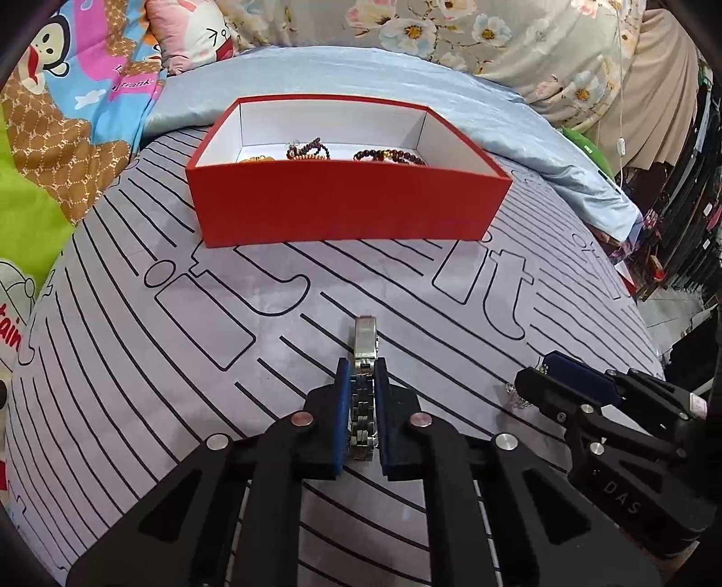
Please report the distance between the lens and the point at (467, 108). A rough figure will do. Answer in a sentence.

I'd say 47 cm.

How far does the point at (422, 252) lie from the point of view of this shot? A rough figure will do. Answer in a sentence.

That's 20 cm.

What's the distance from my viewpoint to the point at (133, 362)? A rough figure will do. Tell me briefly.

12 cm from the camera.

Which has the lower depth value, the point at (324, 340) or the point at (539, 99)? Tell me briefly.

The point at (324, 340).

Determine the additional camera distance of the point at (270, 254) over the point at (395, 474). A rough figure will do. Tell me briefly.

Around 12 cm deeper.

